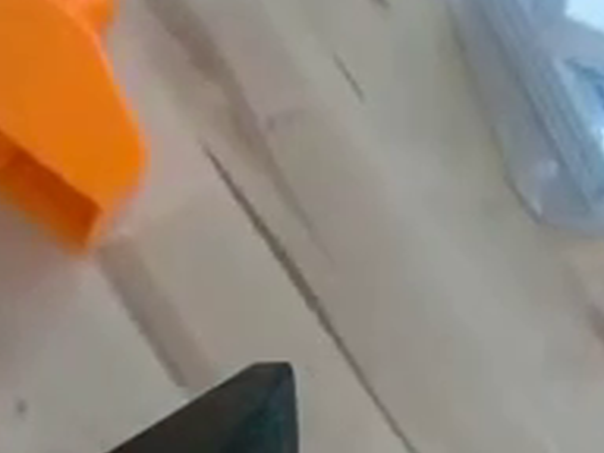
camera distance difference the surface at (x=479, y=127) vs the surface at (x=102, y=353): 69 mm.
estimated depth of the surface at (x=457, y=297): 309 mm.
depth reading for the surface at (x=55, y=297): 271 mm.
